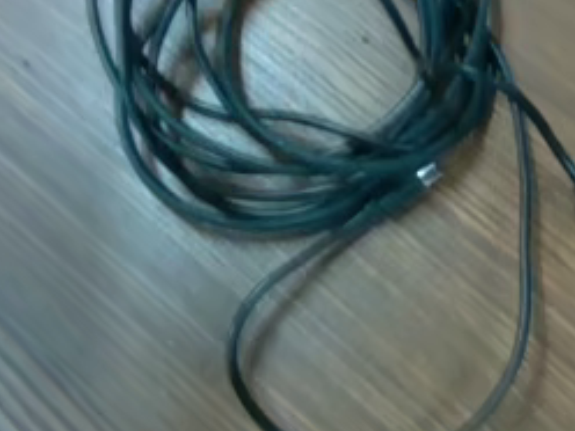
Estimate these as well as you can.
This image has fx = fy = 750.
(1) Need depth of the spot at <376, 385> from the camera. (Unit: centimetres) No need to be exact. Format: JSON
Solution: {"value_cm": 23}
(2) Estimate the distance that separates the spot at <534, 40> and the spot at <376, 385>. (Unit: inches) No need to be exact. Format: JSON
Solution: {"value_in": 5}
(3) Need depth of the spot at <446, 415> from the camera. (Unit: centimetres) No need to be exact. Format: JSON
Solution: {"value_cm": 22}
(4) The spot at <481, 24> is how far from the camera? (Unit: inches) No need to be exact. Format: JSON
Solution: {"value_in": 10}
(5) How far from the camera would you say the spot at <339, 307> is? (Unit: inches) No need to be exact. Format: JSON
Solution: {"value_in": 9}
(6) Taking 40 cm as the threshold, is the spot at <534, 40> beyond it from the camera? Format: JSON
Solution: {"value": false}
